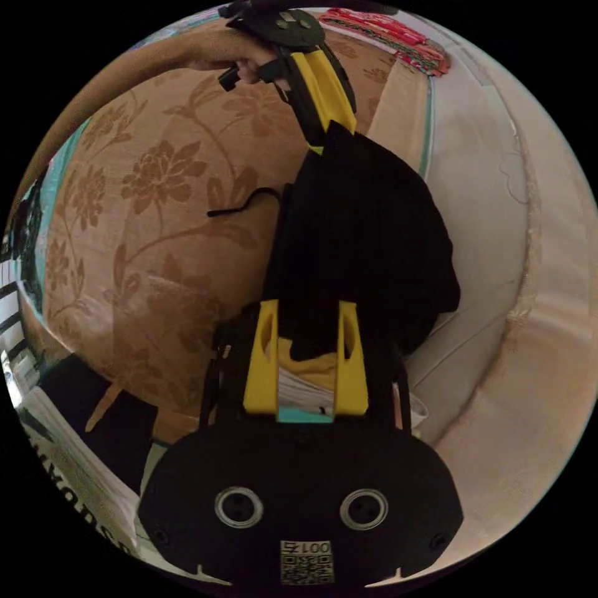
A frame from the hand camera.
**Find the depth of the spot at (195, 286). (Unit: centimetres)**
27.1

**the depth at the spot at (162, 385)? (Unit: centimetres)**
30.4

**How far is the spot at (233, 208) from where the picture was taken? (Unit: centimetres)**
25.0

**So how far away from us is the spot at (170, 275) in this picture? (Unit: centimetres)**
25.9

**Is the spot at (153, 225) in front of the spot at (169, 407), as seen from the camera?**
yes

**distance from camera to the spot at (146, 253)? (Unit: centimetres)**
23.9

